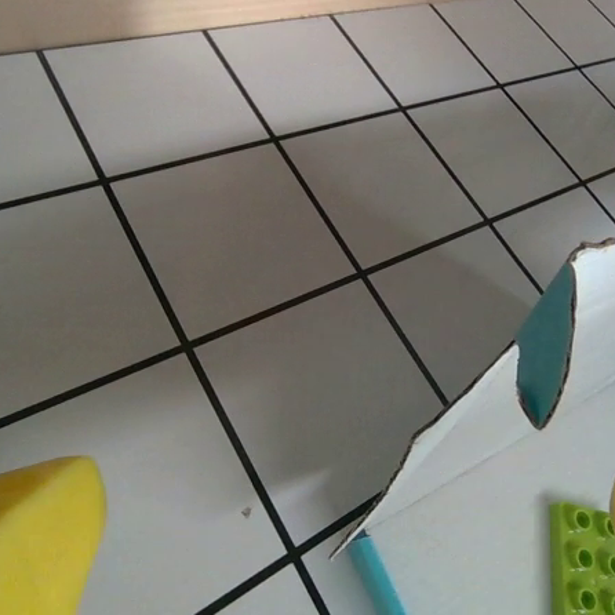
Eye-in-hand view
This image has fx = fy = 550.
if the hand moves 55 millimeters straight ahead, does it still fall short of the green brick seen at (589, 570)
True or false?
true
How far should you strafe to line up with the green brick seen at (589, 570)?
Close to 10 centimeters right.
